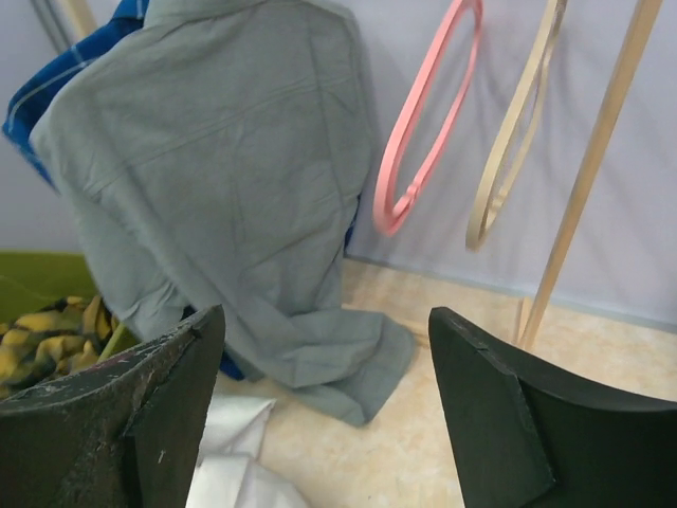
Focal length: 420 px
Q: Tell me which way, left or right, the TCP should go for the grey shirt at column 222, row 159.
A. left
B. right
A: A. left
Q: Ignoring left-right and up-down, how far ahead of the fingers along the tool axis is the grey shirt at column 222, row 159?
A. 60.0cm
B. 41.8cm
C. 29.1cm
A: C. 29.1cm
